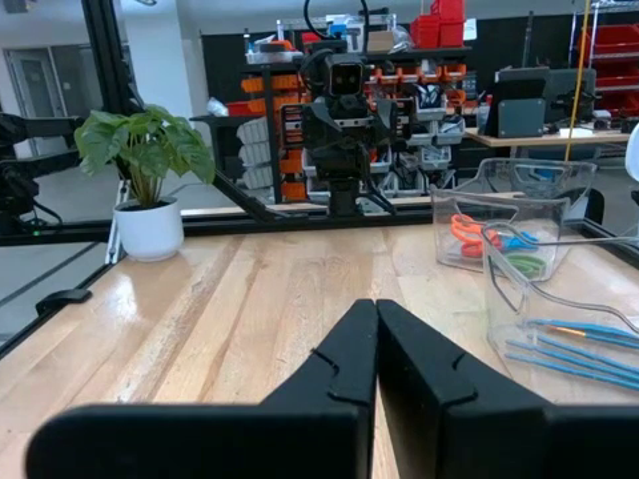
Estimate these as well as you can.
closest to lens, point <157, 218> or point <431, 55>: point <157, 218>
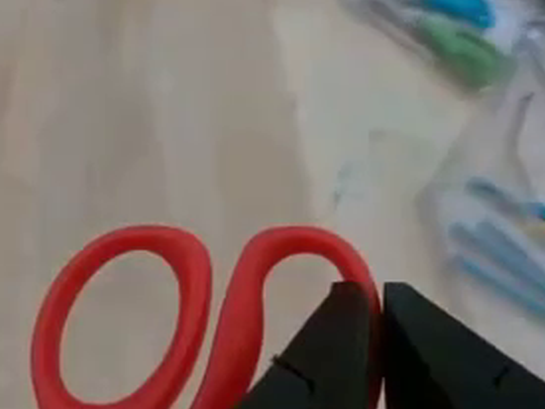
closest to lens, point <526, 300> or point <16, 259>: point <16, 259>
